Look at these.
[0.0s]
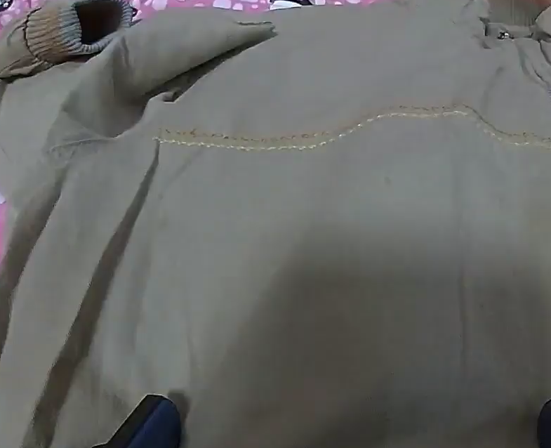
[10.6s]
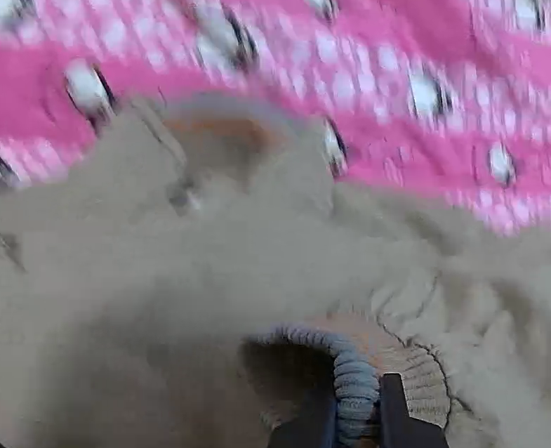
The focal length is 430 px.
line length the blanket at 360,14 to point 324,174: 17.5 cm
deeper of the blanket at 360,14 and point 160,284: The blanket at 360,14
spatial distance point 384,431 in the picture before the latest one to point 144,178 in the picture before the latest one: 12.3 cm
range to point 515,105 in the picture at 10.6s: 37.5 cm
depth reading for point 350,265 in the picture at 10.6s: 22.7 cm
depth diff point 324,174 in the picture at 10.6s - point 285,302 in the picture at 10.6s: 7.4 cm
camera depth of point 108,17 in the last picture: 28.8 cm
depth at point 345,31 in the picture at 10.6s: 33.8 cm
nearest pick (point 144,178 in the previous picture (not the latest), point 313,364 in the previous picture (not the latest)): Point 313,364 in the previous picture (not the latest)
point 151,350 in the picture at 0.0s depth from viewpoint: 11.7 cm
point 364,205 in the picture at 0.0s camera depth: 13.8 cm
